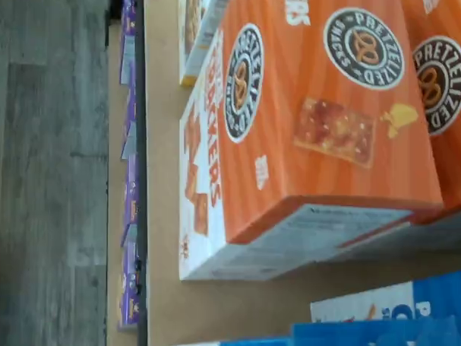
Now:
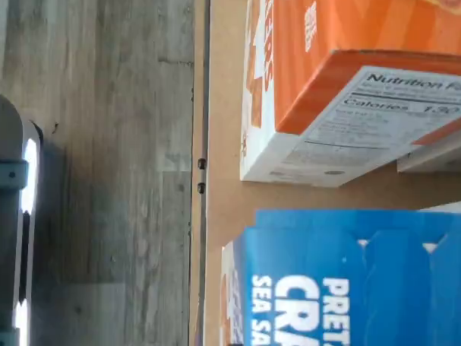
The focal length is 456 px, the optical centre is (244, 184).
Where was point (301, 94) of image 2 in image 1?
[254, 219]
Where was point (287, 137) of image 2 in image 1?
[236, 246]
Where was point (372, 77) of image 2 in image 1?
[310, 209]
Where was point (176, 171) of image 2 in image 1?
[90, 265]
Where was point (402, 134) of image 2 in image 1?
[327, 242]
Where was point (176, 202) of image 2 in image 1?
[89, 298]
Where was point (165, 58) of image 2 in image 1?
[77, 153]
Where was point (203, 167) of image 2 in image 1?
[139, 268]
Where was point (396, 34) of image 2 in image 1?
[327, 184]
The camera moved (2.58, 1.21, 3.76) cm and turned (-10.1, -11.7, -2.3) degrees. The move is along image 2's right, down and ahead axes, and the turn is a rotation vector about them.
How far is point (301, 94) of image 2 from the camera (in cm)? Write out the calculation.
Same point in image 1: (254, 219)
Lens distortion: small
With the camera's turn undone = (254, 219) rotated by (10.1, 11.7, 2.3) degrees = (349, 140)
Shift in x = 349 - 301 = 48 px
Pixels from centre = 349 - 244 = 105 px
Depth = (focal length * move right - pixels from centre * move ahead) / shift = (456 * 2.58 - 105 * 3.76) / 48 = (1176.48 - 394.8) / 48 = 781.68 / 48 = 16.3 cm
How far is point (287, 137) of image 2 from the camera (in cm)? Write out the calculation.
Same point in image 1: (236, 246)
Lens distortion: small
With the camera's turn undone = (236, 246) rotated by (10.1, 11.7, 2.3) degrees = (329, 167)
Shift in x = 329 - 287 = 42 px
Pixels from centre = 329 - 244 = 85 px
Depth = (focal length * move right - pixels from centre * move ahead) / shift = (456 * 2.58 - 85 * 3.76) / 42 = (1176.48 - 319.6) / 42 = 856.88 / 42 = 20.4 cm
